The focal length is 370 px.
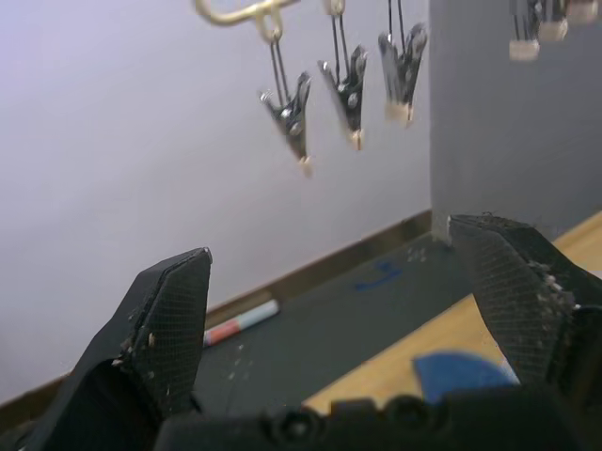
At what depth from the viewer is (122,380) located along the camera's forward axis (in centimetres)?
6.3

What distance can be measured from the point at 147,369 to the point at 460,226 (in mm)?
82

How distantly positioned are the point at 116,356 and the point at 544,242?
0.082 m

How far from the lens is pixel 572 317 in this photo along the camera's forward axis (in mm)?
61

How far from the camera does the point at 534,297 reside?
68 mm

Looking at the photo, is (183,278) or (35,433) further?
(183,278)

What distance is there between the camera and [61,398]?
59 millimetres

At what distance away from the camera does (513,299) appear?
7.5cm

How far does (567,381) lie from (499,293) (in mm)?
21

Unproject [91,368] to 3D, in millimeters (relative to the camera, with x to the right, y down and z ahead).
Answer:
(-36, 24, 61)

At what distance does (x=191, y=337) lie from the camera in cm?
8.9

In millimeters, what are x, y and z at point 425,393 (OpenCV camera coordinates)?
(91, 133, 291)

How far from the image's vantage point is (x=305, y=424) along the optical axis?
5.5 centimetres

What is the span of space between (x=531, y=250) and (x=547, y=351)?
0.062 ft

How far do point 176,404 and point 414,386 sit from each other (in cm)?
28.8

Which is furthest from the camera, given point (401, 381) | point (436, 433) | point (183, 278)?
point (401, 381)

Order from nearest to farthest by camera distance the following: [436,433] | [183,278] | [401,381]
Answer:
1. [436,433]
2. [183,278]
3. [401,381]

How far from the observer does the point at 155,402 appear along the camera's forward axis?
67mm

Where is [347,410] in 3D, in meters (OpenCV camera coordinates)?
(0.006, 0.029, 0.057)

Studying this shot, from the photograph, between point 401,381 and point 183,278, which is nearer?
point 183,278

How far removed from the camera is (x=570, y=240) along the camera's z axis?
43.9 centimetres

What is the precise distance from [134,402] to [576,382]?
77 mm

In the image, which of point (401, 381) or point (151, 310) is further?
point (401, 381)
